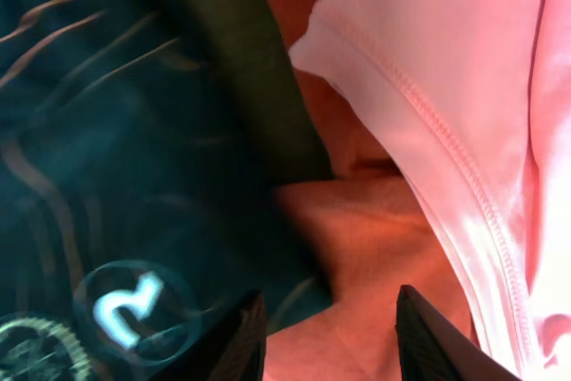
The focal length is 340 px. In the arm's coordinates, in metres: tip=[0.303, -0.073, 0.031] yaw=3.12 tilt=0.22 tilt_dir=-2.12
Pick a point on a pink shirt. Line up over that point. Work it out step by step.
Pink shirt: pixel (507, 93)
Going straight down, the gripper lands at: (319, 263)
Offset right in the picture ≈ 0.065 m
Offset up in the picture ≈ 0.060 m
Picture right, in the arm's axes = (cos(yaw), sin(yaw)) = (cos(3.12), sin(3.12)) = (-1.000, 0.022)
Picture up, in the arm's axes = (-sin(yaw), cos(yaw)) = (-0.022, -1.000)
Move = offset right * picture right + offset up * picture up = 0.065 * (-1.000, 0.022) + 0.060 * (-0.022, -1.000) = (-0.066, -0.059) m
New position = tip + move = (0.303, -0.073) + (-0.066, -0.059) = (0.237, -0.132) m
Length of the move = sqrt((-0.066)^2 + (-0.059)^2) = 0.089 m
Lined up to begin with (within 0.02 m)? 0.089 >= 0.02, so no
